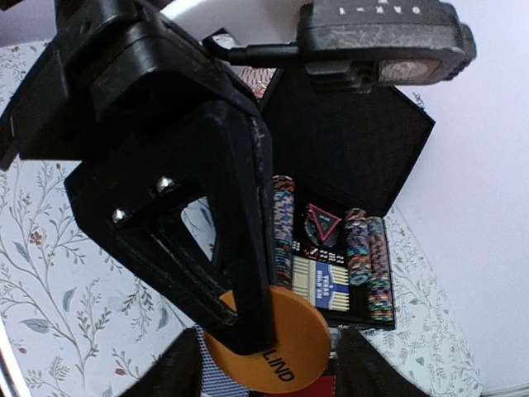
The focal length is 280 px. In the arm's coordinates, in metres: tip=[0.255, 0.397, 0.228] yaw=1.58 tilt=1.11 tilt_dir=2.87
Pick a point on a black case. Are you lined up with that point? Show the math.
Black case: pixel (350, 148)
Spot straight below the gripper: (269, 341)
Error right in the image ≈ 0.220 m
Error up in the image ≈ 0.296 m
Image right, in the arm's axes = (cos(yaw), sin(yaw)) = (cos(1.58), sin(1.58)) = (-0.009, 1.000)
Image up, in the arm's axes = (-sin(yaw), cos(yaw)) = (-1.000, -0.009)
Move = error right × image right + error up × image up = 0.220 × (-0.009, 1.000) + 0.296 × (-1.000, -0.009) = (-0.298, 0.217) m
Goal = tip + move = (0.255, 0.397) + (-0.298, 0.217) = (-0.043, 0.614) m
Distance to move = √((-0.298)² + 0.217²) = 0.369 m
Lined up (within 0.02 m)? 0.369 ≥ 0.02, so no
